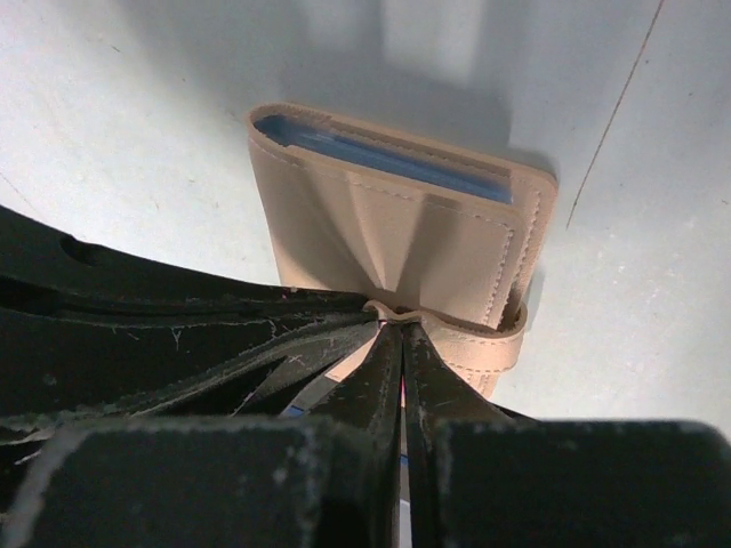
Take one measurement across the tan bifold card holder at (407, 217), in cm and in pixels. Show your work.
Real size ≈ 7.3 cm
Edge pixels: (267, 216), (527, 286)
Size in the image = √((527 − 267)² + (286 − 216)²) = 269 px
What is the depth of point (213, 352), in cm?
9.8
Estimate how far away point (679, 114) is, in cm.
8.6
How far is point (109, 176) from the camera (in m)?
0.174
